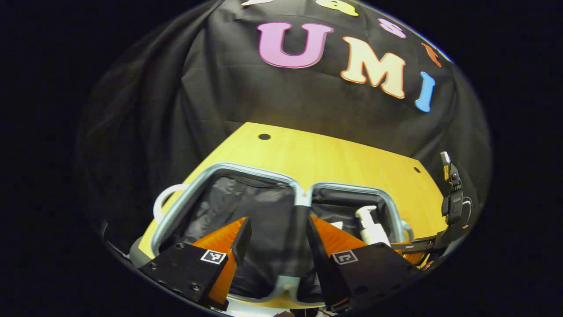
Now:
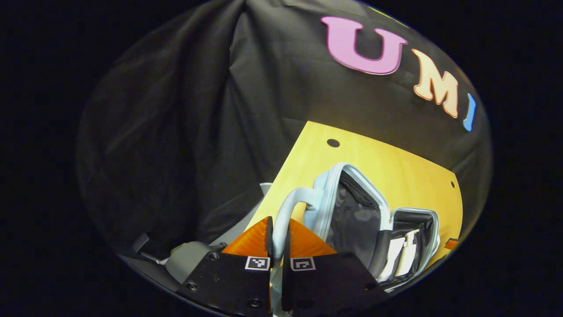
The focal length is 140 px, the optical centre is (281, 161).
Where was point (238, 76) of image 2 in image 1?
[188, 85]
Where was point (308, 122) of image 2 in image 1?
[245, 123]
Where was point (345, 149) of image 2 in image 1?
[275, 141]
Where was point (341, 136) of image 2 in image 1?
[275, 131]
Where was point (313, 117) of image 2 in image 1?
[252, 118]
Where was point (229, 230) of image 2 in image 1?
hidden
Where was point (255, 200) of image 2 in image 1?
hidden
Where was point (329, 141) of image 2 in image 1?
[260, 136]
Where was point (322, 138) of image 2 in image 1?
[254, 134]
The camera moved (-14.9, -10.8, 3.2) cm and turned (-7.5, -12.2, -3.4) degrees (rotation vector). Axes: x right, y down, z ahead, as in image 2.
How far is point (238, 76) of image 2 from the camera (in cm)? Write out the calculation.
Match in image 1: (188, 85)
Lens distortion: too large to triangulate
Depth ≈ 49.2 cm
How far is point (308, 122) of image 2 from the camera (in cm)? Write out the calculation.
Match in image 1: (245, 123)
Lens distortion: too large to triangulate
Depth ≈ 63.9 cm
